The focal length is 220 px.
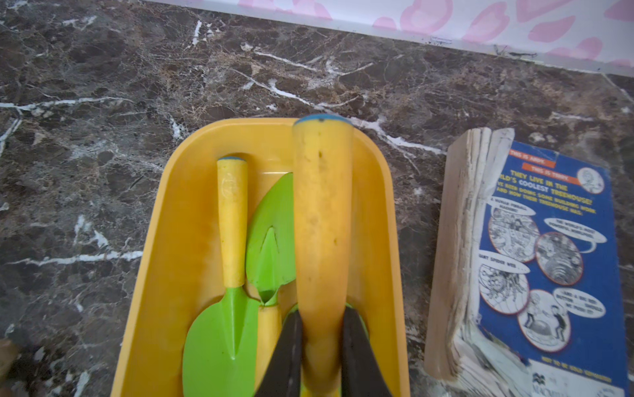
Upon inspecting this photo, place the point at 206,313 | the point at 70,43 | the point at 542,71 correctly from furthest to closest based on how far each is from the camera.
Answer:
the point at 70,43, the point at 542,71, the point at 206,313

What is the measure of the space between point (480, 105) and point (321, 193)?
0.884ft

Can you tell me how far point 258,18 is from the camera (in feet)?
0.964

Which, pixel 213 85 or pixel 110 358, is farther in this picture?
pixel 213 85

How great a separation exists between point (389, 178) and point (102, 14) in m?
0.429

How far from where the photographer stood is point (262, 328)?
159 millimetres

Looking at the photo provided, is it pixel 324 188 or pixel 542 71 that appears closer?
pixel 324 188

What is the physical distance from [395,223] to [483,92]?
22.0cm

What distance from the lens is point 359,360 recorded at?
6.8cm

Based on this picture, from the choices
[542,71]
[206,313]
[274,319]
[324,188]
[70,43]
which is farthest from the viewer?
[70,43]

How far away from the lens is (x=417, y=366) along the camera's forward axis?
7.13 inches

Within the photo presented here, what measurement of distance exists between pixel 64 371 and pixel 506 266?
367 millimetres

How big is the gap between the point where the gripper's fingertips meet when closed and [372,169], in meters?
0.111

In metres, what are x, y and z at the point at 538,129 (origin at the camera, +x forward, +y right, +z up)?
(0.239, 0.243, 0.070)

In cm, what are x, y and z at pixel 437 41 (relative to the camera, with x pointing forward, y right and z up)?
(28.7, 16.0, 19.0)

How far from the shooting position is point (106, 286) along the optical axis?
20.2 cm

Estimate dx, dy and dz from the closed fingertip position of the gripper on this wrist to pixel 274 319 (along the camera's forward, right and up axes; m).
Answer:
(0.066, -0.029, -0.030)

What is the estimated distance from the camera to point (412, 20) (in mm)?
293

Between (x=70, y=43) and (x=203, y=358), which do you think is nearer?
(x=203, y=358)

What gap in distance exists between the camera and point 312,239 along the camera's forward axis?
81mm

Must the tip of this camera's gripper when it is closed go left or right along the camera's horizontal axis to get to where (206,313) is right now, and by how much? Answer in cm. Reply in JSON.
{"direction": "left", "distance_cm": 9.0}

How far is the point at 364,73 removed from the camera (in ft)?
0.868

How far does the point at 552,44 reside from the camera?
11.00 inches

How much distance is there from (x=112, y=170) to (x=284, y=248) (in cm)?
21.1

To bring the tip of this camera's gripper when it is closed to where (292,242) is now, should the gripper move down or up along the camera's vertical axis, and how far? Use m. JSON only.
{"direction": "up", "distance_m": 0.019}

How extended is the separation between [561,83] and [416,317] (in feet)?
0.994

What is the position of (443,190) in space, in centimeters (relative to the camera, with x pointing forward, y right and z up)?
(22.0, 12.9, 0.8)
